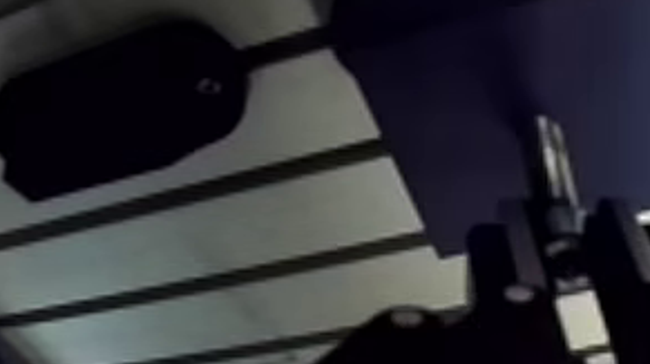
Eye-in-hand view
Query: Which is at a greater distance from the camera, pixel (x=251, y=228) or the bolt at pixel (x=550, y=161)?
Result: pixel (x=251, y=228)
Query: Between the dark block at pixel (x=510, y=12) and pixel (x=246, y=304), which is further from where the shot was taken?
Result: pixel (x=246, y=304)
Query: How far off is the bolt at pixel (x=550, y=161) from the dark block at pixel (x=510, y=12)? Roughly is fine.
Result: about 0.04 m
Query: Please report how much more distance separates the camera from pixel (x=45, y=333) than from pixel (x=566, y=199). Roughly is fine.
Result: about 0.22 m
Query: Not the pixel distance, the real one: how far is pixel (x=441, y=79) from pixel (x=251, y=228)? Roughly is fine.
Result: about 0.16 m
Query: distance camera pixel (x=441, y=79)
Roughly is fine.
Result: about 0.20 m
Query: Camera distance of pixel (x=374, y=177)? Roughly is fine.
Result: about 0.32 m
